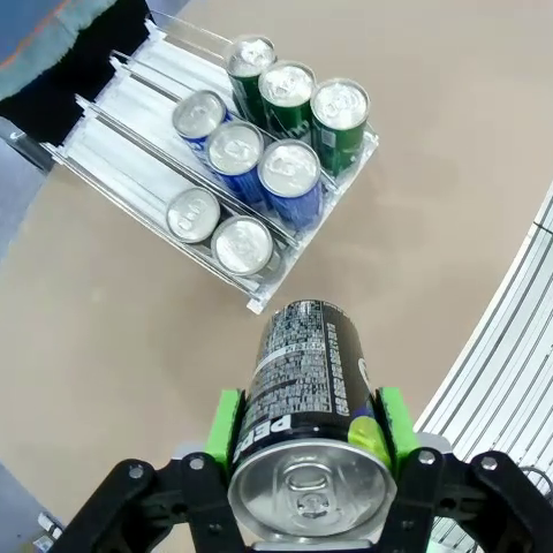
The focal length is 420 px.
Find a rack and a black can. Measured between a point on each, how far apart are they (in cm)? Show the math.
Rack: pixel (125, 149), depth ~ 49.3 cm
Black can: pixel (312, 478), depth ~ 10.5 cm
Gap in the image plane ~ 33.8 cm
Depth gap = 49.3 - 10.5 = 38.8 cm
Straight-line distance = sqrt(gap in the image plane**2 + depth gap**2) = sqrt(33.8**2 + 38.8**2) = 51.5 cm
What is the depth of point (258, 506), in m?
0.11
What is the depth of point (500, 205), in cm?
47.3
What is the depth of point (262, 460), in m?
0.10
